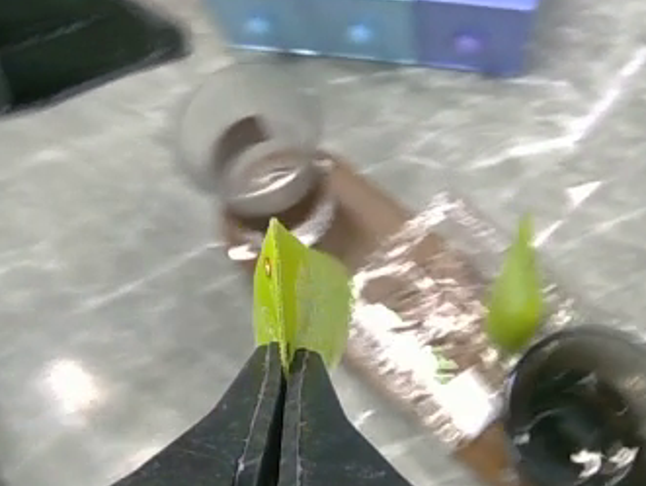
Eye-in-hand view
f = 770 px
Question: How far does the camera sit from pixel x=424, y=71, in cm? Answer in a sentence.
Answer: From where the picture was taken, pixel x=424, y=71 is about 57.0 centimeters away.

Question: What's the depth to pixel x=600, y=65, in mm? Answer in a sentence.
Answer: The estimated depth of pixel x=600, y=65 from the camera is 550 millimeters.

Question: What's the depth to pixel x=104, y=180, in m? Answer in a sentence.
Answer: The depth of pixel x=104, y=180 is 0.580 meters.

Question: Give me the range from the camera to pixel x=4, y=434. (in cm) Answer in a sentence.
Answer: Pixel x=4, y=434 sits 52.1 centimeters from the camera.

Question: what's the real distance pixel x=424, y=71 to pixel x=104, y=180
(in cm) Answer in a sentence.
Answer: The actual distance between pixel x=424, y=71 and pixel x=104, y=180 is close to 25.3 centimeters.

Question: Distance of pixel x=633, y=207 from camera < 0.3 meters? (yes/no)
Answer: no

